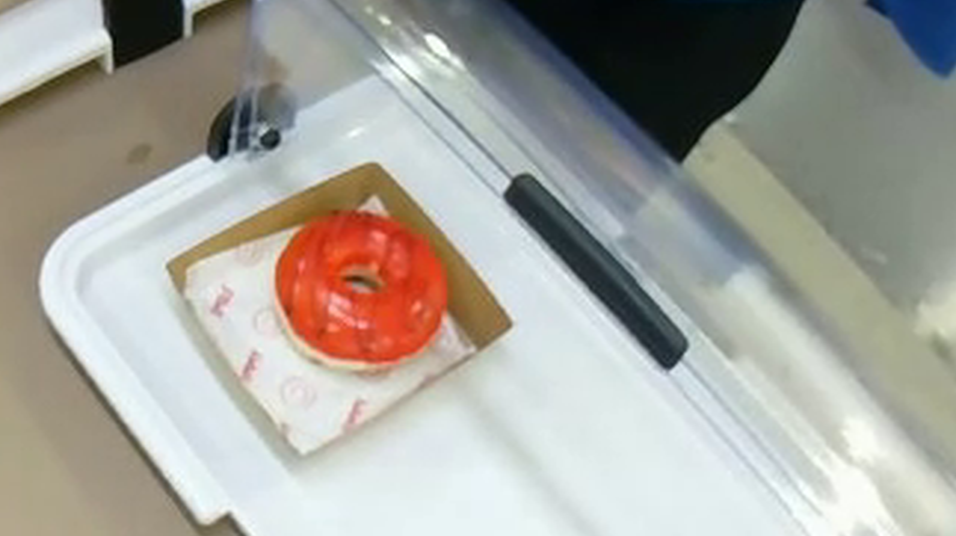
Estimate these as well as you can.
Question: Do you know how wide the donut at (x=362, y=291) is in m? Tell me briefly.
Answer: 0.090m, roughly.

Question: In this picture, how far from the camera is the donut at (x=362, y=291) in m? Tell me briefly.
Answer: Maybe 0.564m.

